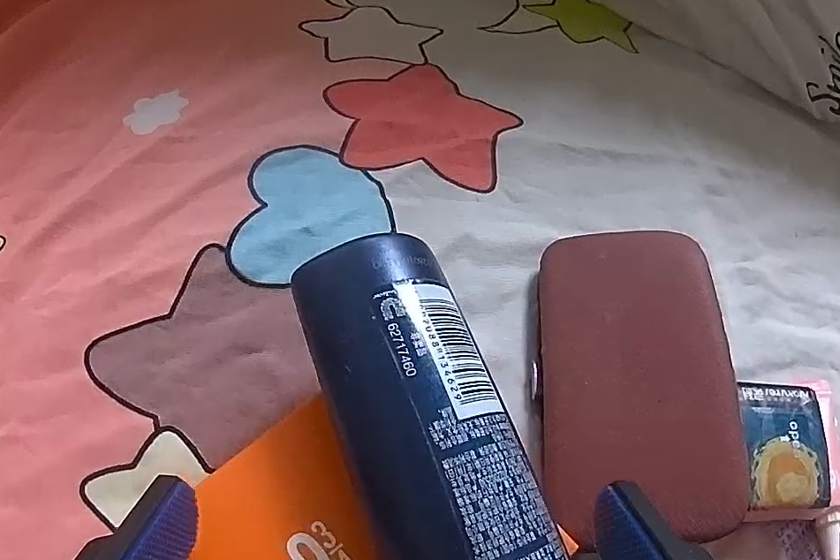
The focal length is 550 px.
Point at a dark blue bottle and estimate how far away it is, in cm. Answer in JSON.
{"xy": [457, 518], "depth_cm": 9.9}
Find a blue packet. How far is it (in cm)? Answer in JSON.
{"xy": [784, 455], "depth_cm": 14.2}
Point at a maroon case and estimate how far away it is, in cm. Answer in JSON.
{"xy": [635, 384], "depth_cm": 14.9}
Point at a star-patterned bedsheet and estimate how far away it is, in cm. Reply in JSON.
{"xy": [18, 173], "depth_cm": 18.7}
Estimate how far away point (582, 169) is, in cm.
21.5
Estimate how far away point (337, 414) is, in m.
0.117
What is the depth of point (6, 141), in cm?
19.3
